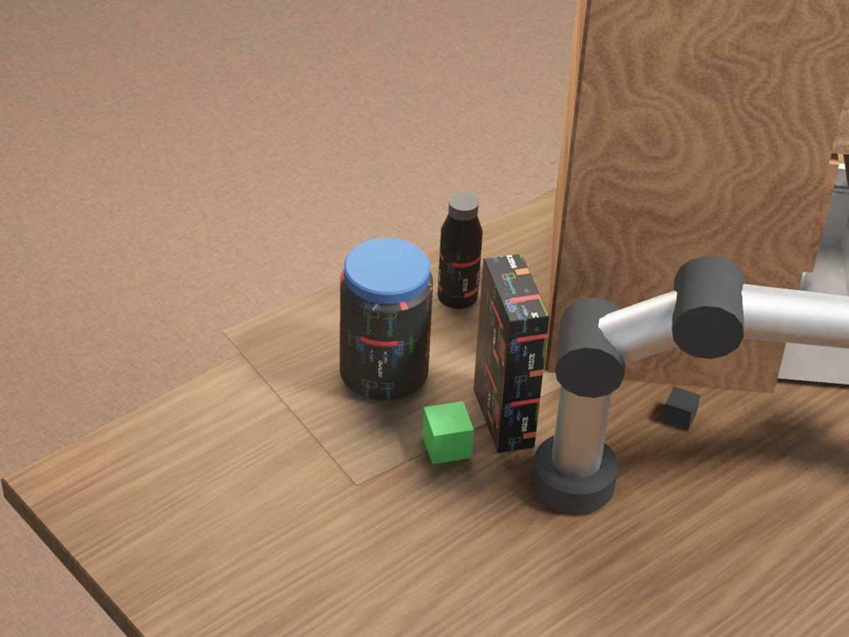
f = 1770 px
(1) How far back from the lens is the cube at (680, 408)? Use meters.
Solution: The distance between the camera and the cube at (680, 408) comes out to 1.69 metres.
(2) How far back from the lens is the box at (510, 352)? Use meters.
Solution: The distance between the camera and the box at (510, 352) comes out to 1.59 metres.
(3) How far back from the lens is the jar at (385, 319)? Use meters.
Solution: The distance between the camera and the jar at (385, 319) comes out to 1.64 metres.
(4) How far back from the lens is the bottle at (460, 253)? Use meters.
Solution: The distance between the camera and the bottle at (460, 253) comes out to 1.77 metres.
